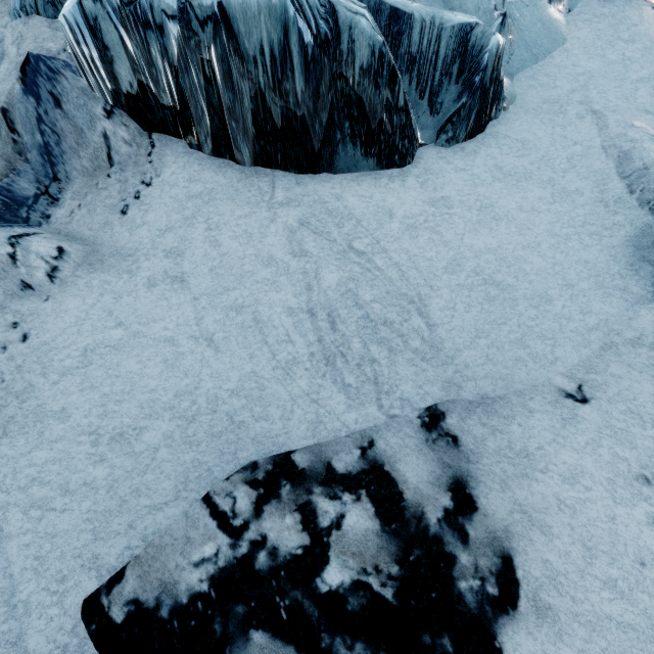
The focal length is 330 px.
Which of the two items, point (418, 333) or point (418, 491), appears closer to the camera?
point (418, 491)

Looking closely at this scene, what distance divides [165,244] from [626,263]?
4.93 metres

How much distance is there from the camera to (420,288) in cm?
334

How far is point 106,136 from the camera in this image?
3.31 m

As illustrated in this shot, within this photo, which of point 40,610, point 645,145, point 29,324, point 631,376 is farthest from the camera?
point 645,145

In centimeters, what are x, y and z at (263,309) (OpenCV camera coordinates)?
(-61, -17, 310)

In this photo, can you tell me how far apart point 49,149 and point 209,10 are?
6.61ft

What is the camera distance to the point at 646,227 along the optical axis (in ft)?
12.3

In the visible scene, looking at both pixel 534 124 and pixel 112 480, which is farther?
pixel 534 124

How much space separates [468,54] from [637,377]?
148 inches

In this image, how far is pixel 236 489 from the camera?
2447 mm

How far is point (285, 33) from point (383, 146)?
4.59 ft

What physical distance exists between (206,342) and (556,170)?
465 cm

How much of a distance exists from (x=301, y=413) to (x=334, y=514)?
31.6 inches

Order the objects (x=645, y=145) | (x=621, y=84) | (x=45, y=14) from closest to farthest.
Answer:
(x=45, y=14) → (x=645, y=145) → (x=621, y=84)

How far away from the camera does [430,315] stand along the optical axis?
3.25 metres

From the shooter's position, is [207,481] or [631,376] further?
[631,376]

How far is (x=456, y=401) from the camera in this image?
2.96 metres

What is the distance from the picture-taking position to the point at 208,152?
3.50 m

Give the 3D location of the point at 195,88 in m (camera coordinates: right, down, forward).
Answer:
(-1.20, -2.19, 3.00)

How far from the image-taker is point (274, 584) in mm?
2139

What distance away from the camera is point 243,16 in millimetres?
2613

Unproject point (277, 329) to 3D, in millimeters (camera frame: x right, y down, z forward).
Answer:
(-461, 24, 3045)
